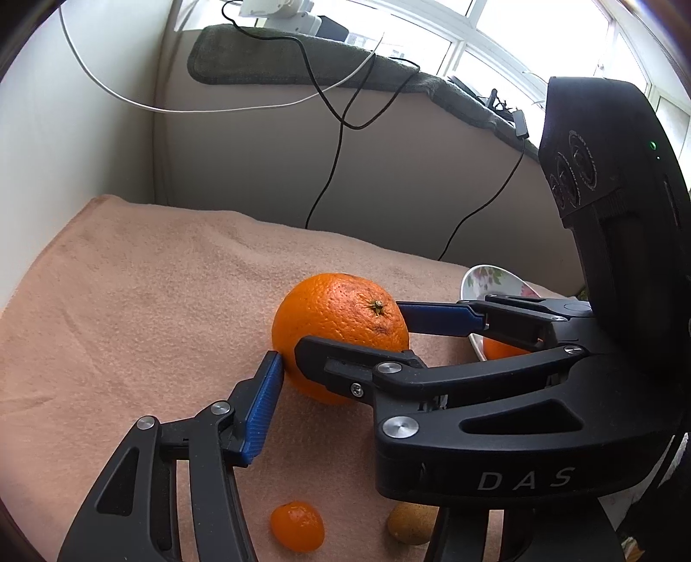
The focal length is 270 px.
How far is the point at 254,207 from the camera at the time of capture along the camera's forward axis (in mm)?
362

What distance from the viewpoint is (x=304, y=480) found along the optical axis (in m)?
0.11

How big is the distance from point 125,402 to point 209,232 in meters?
0.15

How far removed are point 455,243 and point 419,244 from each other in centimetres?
7.1

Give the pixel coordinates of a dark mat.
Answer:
(302, 65)

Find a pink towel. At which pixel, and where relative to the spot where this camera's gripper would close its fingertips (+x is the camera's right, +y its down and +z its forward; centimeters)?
(143, 294), offset (-13.4, -3.0, 1.4)

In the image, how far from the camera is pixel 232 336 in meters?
0.15

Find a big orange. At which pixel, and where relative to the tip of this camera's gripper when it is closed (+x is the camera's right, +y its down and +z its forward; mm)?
[337,329], offset (-1, -17, -18)

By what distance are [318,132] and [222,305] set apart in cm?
25.1

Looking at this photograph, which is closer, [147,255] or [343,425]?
[343,425]

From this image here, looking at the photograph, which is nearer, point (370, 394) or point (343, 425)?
point (370, 394)

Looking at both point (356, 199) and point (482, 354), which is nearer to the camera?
point (482, 354)

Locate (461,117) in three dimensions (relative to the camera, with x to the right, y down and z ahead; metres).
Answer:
(0.167, -0.235, 0.284)

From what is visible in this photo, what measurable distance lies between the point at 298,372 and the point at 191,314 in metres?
0.09

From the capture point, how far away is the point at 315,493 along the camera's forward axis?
0.344 ft

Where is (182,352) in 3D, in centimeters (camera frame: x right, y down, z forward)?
(-9.2, 3.8, 13.2)

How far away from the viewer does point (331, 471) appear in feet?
0.38

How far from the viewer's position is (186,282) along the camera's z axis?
164 mm

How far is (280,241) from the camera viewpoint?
22.2 centimetres

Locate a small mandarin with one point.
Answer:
(297,525)

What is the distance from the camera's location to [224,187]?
13.28 inches

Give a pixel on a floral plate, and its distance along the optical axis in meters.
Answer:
(492, 281), 0.249 meters

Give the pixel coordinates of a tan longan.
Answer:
[413, 523]
